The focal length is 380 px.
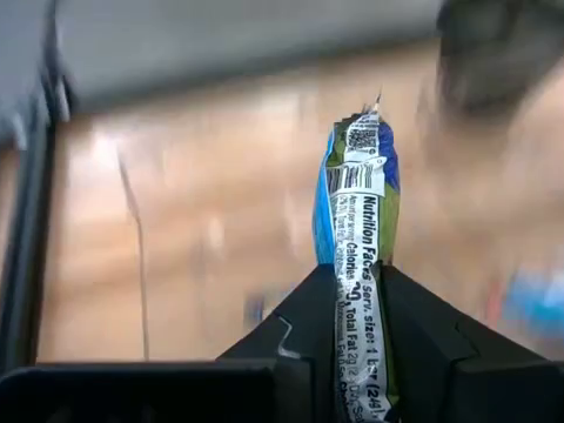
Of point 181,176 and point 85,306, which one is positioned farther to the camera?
point 181,176

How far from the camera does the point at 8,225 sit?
35.1 centimetres

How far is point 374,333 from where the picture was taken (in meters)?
0.083

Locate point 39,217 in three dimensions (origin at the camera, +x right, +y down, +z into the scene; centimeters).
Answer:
(-21.2, 0.6, 35.6)

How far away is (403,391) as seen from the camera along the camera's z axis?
0.252 feet

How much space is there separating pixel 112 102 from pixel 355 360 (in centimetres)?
42.2

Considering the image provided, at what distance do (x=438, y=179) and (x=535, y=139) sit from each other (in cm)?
11.2

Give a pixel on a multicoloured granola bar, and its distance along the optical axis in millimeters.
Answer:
[358, 254], 93 millimeters

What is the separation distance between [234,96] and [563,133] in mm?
340

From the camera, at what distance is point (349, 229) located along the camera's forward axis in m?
0.096

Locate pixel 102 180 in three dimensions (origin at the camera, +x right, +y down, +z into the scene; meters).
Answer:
(-0.169, -0.030, 0.381)

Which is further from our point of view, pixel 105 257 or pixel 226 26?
pixel 226 26

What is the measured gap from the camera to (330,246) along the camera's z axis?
0.098m

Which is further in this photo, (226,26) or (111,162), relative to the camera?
(226,26)

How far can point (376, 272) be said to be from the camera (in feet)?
0.299

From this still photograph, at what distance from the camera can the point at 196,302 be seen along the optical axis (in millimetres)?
307

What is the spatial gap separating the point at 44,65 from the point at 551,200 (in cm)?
52.9

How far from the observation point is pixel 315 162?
14.27 inches
